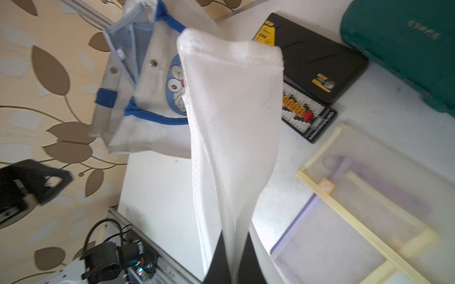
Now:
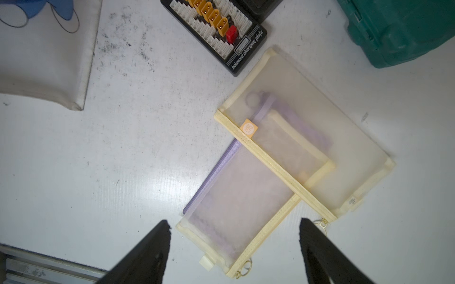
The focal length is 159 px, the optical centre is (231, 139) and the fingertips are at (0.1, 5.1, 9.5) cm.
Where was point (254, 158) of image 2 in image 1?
[334, 213]
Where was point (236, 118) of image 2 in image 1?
[314, 177]
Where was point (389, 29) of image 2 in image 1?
out of view
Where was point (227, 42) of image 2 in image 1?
[305, 121]
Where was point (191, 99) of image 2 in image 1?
[278, 160]
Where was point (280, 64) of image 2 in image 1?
[351, 134]
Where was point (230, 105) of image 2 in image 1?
[309, 166]
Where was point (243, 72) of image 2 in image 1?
[319, 140]
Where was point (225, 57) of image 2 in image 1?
[304, 131]
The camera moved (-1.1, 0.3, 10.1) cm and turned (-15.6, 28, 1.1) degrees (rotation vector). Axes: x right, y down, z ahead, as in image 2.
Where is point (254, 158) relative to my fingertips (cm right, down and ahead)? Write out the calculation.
In image 1: (334, 213)
Lens distortion: small
Without the rotation = (334, 213) rotated by (15.6, -28, -1.1) degrees = (242, 157)
Shift in x = 242 - 254 = -12 px
Pixels from centre = 242 - 231 = 11 px
Depth = (focal length * move right - pixels from centre * move ahead) / shift = (159 * (-1.1) - 11 * 10.1) / (-12) = (-174.9 - 111.1) / (-12) = -286 / (-12) = 23.8 cm
Right of the camera: about 3.5 cm
Down from the camera: about 2.6 cm
Offset = (right, down, depth) - fingertips = (3.5, 2.6, 23.8) - (0.1, 5.1, 9.5) = (3.4, -2.5, 14.3) cm
Between the fingers? no
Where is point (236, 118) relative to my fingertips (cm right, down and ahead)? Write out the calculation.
In image 1: (314, 177)
Lens distortion: small, but non-square pixels can throw off triangulation
Depth: about 24.0 cm
Right of the camera: about 0.8 cm
Down from the camera: about -2.9 cm
Offset = (right, down, depth) - fingertips = (0.8, -2.9, 24.0) - (0.1, 5.1, 9.5) = (0.7, -8.0, 14.5) cm
Between the fingers? no
